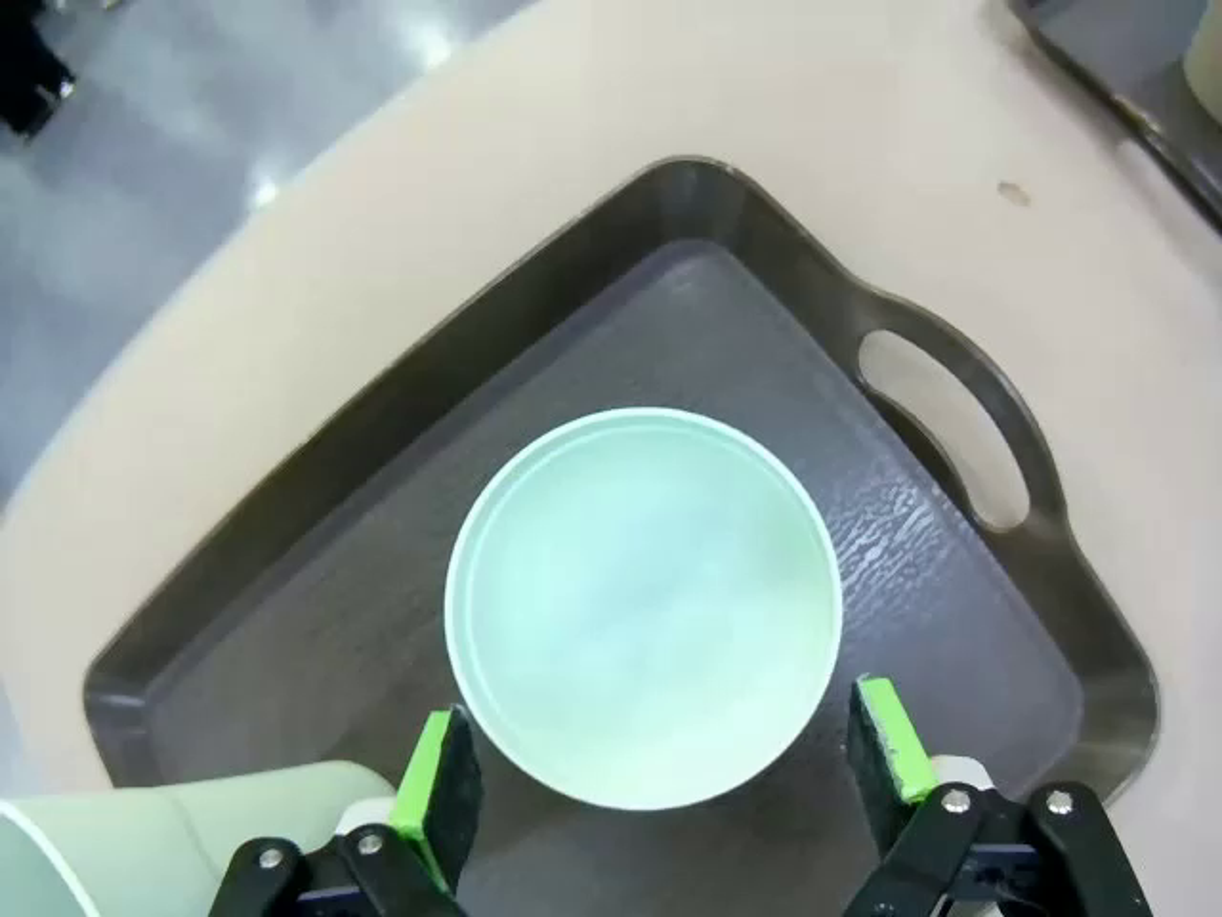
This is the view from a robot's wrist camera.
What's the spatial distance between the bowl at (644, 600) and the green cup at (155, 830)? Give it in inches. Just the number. 6.6
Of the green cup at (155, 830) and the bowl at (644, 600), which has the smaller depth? green cup
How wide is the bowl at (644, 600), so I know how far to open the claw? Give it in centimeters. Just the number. 11.3
